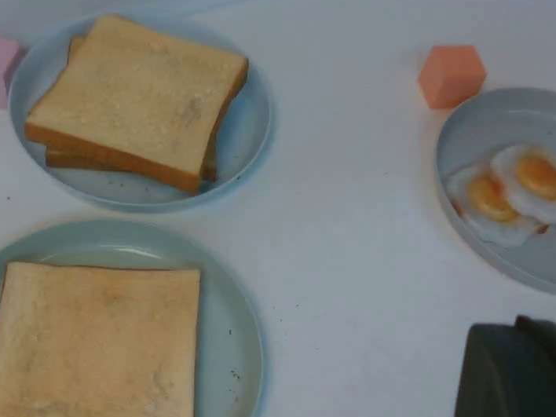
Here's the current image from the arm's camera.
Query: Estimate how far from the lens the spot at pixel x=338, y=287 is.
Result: 49.0 cm, roughly.
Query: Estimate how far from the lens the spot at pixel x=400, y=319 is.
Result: 48.3 cm, roughly.
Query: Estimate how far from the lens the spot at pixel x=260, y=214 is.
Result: 51.8 cm, roughly.
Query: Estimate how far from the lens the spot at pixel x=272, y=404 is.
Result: 42.6 cm, roughly.
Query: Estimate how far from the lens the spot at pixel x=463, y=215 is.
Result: 52.9 cm, roughly.
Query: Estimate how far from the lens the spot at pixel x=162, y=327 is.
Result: 41.3 cm, roughly.
